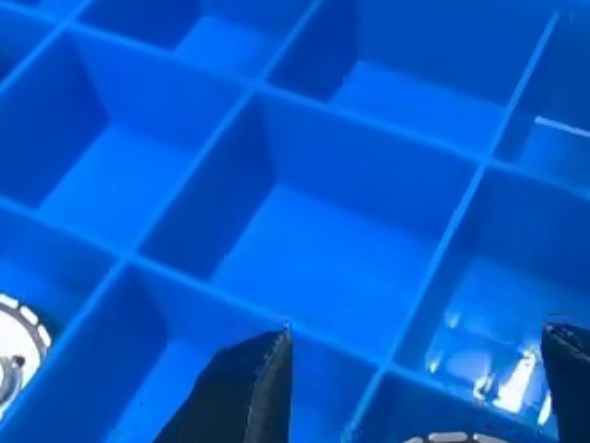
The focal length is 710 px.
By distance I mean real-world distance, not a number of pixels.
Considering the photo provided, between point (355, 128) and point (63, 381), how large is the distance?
0.270 feet

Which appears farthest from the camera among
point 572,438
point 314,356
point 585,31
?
point 585,31

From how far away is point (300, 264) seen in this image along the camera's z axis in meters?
0.17

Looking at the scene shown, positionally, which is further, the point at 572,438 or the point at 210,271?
the point at 210,271

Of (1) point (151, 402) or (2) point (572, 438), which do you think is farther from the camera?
(1) point (151, 402)

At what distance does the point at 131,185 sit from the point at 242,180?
38 mm

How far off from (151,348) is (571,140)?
0.12 meters

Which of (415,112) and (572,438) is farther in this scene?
(415,112)

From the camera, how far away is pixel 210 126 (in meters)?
0.19

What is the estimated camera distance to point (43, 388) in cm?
13.6

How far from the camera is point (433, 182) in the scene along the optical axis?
0.524ft

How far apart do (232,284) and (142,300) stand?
27 millimetres

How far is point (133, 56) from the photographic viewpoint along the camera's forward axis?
18.4 cm

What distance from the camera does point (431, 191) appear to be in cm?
16.2

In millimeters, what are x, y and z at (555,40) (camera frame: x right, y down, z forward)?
(64, -44, 173)

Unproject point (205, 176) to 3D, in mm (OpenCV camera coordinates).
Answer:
(-20, -10, 161)

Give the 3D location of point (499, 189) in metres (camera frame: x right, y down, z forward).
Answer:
(0.044, -0.007, 0.151)

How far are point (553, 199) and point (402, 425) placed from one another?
2.25 inches

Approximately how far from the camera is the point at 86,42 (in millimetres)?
187

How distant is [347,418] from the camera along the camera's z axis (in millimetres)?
146

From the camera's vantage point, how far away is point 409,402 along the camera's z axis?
12.7 centimetres

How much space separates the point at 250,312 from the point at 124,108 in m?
0.09

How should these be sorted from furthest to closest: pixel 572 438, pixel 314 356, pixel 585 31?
pixel 585 31 → pixel 314 356 → pixel 572 438
